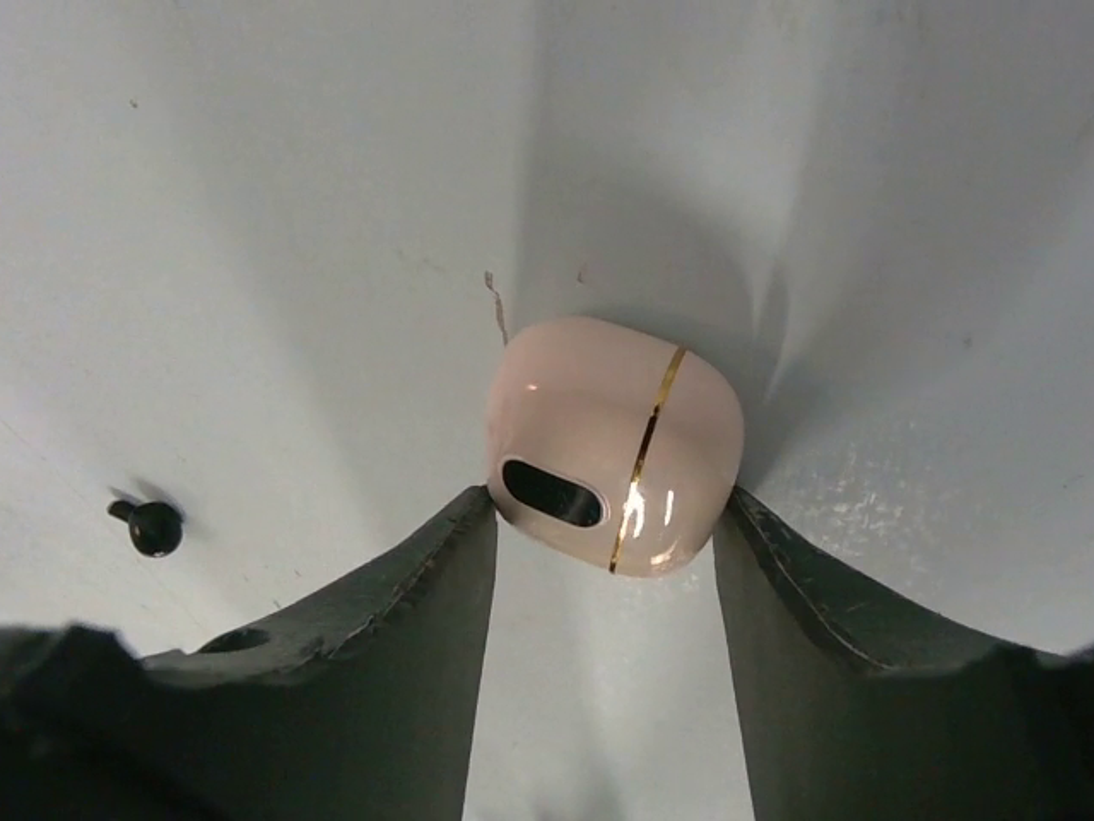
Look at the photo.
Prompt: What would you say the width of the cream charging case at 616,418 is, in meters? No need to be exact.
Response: ~0.04 meters

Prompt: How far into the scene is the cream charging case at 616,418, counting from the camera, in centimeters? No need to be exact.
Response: ~12 centimeters

